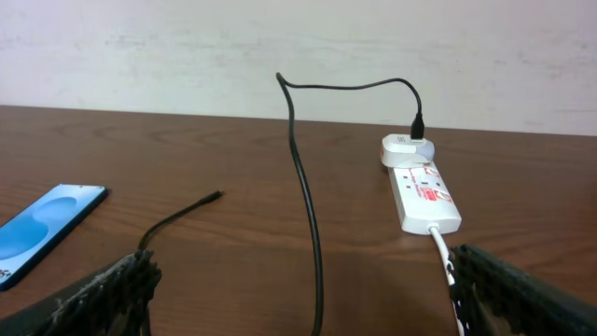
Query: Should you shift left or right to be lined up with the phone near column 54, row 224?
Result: left
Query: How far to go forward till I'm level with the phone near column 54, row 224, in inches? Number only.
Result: 8.1
